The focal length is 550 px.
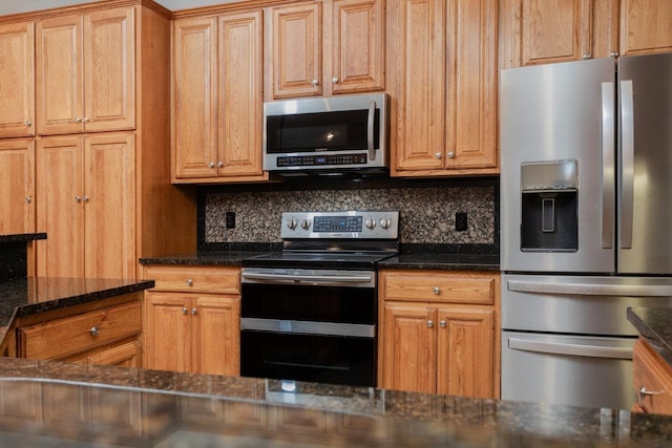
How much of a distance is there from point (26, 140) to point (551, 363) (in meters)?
3.19

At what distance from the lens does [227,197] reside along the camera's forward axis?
3.56m

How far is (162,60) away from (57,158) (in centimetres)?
86

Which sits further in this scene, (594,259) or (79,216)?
(79,216)

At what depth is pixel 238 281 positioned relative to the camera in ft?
9.50

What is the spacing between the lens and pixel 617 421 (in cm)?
62

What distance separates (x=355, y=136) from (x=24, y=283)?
5.61 feet

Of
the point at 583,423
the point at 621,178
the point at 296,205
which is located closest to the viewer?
the point at 583,423

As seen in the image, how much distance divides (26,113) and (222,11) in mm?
1357

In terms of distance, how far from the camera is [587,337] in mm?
2381

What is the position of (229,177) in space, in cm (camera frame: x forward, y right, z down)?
(325, -63, -27)

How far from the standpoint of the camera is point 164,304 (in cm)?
302

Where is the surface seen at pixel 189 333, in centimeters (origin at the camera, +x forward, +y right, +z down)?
(297, -79, 59)

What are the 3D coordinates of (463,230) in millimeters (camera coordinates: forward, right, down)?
(3105, 716, 35)

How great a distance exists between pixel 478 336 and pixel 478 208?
82 centimetres

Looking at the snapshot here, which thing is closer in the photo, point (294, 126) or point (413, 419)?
point (413, 419)

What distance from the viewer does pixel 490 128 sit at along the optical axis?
2.76 meters

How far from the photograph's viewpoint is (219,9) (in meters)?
3.21

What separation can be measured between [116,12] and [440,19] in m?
1.82

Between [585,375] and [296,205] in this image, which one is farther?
[296,205]

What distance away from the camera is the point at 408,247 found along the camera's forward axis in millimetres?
3184

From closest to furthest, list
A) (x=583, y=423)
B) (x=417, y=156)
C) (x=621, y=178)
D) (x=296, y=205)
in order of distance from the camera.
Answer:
(x=583, y=423) → (x=621, y=178) → (x=417, y=156) → (x=296, y=205)

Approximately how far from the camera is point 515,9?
8.81 feet
